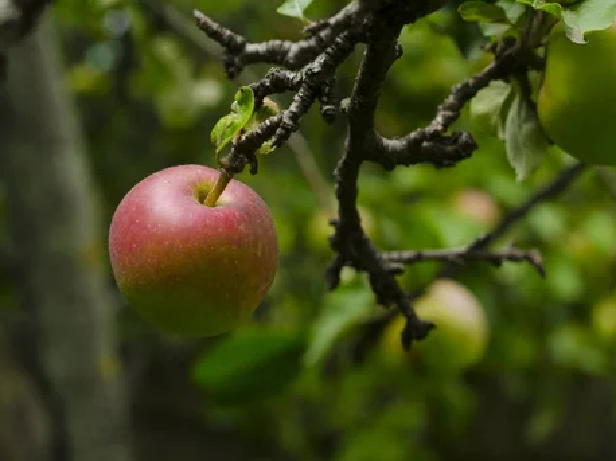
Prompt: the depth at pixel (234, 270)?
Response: 42 cm

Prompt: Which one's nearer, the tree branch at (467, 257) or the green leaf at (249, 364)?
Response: The tree branch

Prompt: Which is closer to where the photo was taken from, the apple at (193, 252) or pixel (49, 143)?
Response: The apple at (193, 252)

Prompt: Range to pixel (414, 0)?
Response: 39 cm

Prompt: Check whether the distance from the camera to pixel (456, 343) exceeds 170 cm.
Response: Nope

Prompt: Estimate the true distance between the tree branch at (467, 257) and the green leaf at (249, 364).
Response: 21 cm

